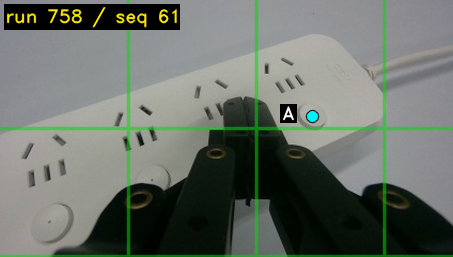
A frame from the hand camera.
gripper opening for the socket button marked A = 1.5 cm
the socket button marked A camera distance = 12.2 cm
